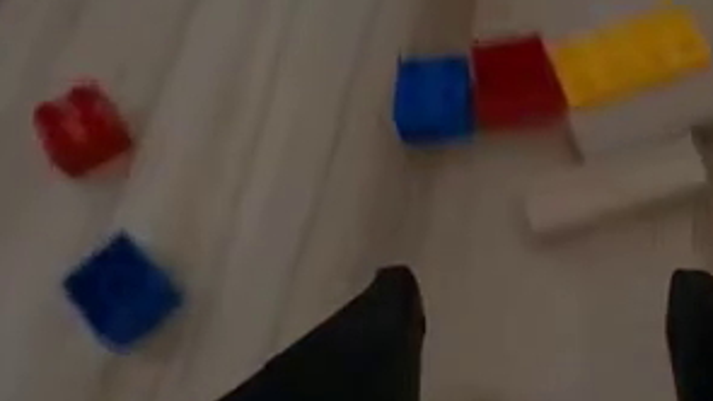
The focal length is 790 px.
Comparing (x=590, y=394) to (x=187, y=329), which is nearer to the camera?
(x=590, y=394)

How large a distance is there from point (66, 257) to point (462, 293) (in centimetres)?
17.4

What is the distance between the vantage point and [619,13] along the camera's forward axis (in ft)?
1.15

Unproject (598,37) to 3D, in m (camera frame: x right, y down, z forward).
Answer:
(0.104, -0.070, 0.324)

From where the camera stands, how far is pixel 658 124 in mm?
304

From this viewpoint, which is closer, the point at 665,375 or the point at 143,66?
the point at 665,375

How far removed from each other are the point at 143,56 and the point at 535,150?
20.2cm

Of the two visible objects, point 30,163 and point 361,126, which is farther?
point 30,163

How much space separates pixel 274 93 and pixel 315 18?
1.82 inches

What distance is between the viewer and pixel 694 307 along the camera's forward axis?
0.09 metres

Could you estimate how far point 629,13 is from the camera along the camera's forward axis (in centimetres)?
34.8

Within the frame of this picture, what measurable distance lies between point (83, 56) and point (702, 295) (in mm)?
378

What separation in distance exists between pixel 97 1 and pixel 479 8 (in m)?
0.20

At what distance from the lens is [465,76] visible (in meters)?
0.33

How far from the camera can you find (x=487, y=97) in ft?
1.05

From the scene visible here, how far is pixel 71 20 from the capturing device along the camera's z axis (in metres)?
0.43

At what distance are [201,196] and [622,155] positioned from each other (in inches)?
7.20

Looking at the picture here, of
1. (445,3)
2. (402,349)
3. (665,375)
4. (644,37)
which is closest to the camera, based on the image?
(402,349)

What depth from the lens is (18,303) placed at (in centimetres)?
35.8

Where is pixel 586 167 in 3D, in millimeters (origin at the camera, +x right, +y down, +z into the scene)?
(92, -13, 304)

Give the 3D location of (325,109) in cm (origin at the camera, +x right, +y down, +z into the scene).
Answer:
(-1.3, -4.2, 36.5)

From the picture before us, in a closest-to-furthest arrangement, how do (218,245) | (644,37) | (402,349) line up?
(402,349) < (644,37) < (218,245)

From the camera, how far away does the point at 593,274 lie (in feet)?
0.98
